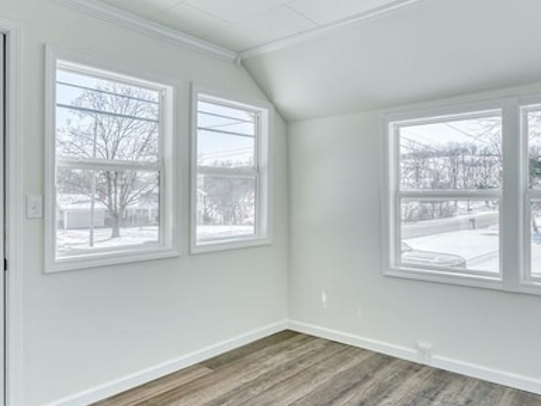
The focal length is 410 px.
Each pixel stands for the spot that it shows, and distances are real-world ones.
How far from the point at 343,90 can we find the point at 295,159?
2.95 ft

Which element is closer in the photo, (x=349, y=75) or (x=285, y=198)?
(x=349, y=75)

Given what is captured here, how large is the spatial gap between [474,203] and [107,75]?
2.79 metres

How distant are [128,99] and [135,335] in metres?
1.64

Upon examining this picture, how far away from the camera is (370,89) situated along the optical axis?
332cm

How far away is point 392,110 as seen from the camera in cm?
343

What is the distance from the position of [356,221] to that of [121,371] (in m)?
2.20

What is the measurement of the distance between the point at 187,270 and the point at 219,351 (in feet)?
2.57

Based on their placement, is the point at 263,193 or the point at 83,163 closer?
the point at 83,163

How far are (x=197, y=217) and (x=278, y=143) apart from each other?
120 centimetres

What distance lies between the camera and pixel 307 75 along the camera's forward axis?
341 centimetres

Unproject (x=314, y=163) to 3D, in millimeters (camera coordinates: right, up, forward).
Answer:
(421, 380, 3946)

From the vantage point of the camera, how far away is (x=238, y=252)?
11.9 ft

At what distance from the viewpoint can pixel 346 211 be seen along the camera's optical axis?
3735 millimetres

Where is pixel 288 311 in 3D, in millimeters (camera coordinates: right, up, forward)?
(187, -1083, 4151)

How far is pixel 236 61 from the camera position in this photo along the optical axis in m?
3.52

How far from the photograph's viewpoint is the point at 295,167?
408cm

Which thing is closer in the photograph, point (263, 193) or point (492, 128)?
point (492, 128)

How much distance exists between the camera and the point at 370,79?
3226 millimetres

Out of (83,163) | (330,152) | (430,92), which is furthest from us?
(330,152)

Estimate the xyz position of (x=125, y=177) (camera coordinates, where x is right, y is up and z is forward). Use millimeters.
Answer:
(-999, 177, 2867)

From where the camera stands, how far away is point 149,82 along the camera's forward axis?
9.61ft

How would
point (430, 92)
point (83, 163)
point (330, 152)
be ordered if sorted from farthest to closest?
point (330, 152)
point (430, 92)
point (83, 163)
